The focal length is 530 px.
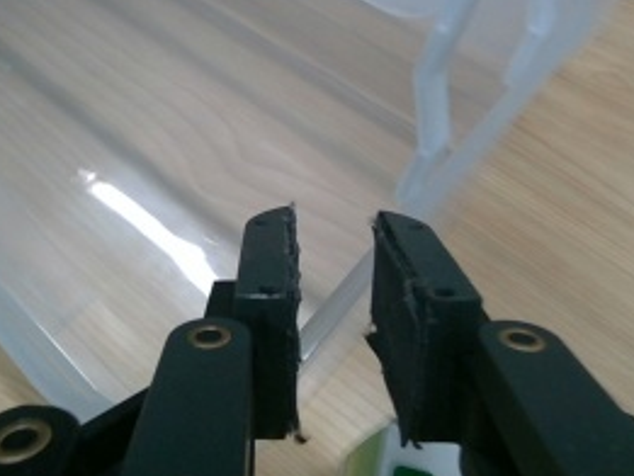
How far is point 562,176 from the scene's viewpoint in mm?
252

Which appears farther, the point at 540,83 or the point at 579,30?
the point at 579,30

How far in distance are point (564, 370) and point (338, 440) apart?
13.9 cm

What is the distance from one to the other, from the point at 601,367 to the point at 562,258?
0.153 feet

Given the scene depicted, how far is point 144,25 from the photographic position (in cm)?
29.4

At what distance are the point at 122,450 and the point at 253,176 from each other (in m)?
0.189

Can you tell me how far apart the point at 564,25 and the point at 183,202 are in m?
0.237

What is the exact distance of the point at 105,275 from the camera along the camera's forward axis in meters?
0.219

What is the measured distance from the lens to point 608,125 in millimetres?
268

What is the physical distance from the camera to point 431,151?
0.252m

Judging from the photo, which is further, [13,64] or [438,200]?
[13,64]

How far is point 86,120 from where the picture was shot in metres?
0.259

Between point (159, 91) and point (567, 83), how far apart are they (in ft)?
0.702

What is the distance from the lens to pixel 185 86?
0.272 meters

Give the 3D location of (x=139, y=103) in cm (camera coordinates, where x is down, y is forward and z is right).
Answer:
(-7.0, 26.5, -9.2)

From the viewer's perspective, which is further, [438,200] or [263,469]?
[438,200]

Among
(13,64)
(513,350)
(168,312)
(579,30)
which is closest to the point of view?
(513,350)

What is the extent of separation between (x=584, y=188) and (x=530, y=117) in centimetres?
4.5

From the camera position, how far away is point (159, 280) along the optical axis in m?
0.219

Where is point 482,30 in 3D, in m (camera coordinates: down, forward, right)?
(-0.118, 0.300, 0.093)

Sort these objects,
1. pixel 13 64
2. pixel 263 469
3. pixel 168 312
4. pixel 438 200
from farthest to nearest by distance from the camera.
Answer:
pixel 13 64, pixel 438 200, pixel 168 312, pixel 263 469

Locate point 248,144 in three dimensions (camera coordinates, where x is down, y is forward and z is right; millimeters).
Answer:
(-46, 255, -33)

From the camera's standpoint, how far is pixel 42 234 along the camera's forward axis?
22.7 cm
